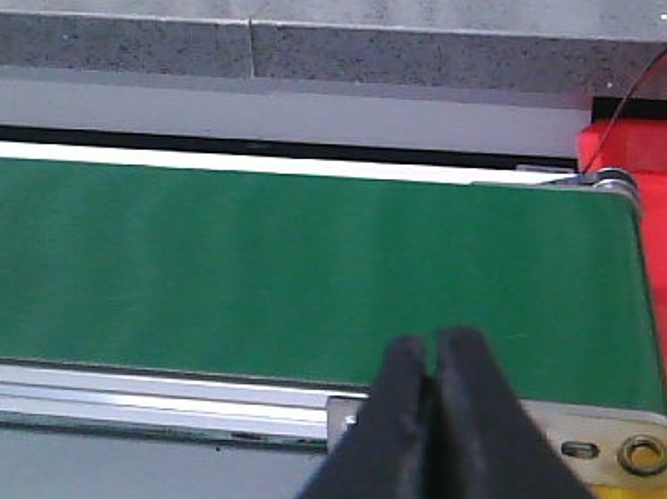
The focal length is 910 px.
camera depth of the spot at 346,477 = 8.3 centimeters
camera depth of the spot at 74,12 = 61.0 centimeters
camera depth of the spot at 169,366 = 31.9 centimeters
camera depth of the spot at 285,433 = 31.6 centimeters
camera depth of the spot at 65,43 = 61.9 centimeters
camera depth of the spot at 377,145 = 61.8 centimeters
